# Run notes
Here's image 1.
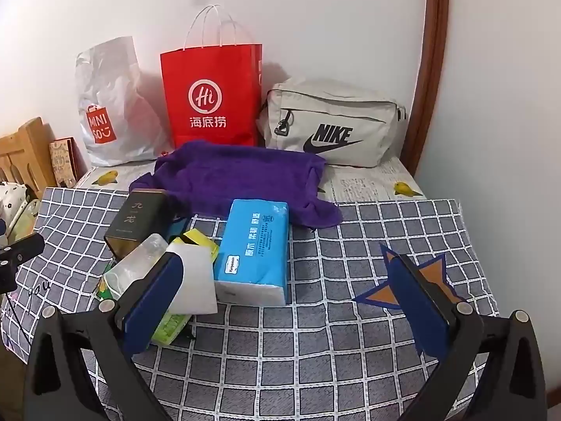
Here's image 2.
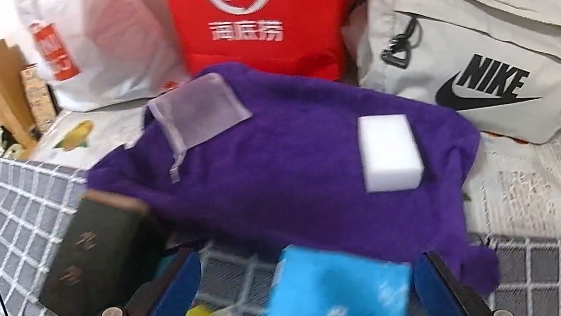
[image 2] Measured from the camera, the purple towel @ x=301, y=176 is 30.3 cm away.
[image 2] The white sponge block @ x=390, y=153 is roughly 5.7 cm across.
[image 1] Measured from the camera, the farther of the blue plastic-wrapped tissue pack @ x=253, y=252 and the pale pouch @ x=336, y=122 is the pale pouch.
